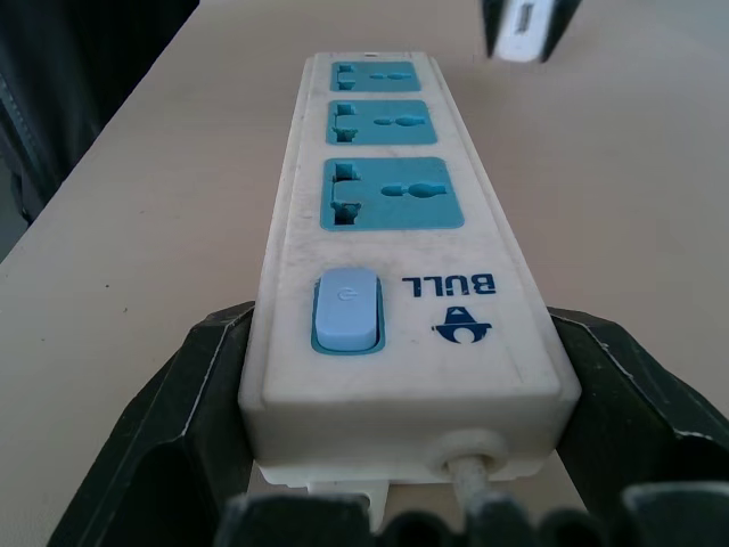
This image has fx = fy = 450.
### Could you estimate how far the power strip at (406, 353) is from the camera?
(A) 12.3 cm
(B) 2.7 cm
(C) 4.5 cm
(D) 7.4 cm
D

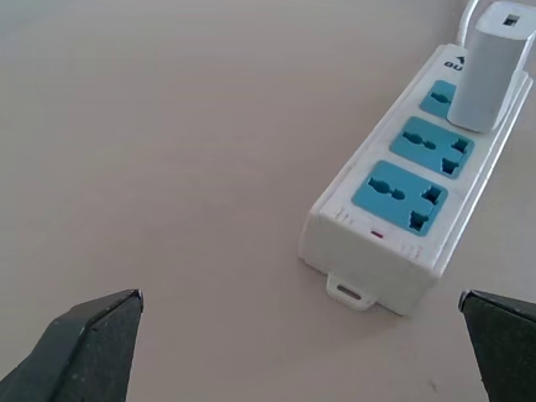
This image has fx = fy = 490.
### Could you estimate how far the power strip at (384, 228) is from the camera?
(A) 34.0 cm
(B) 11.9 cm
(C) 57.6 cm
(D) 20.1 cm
D

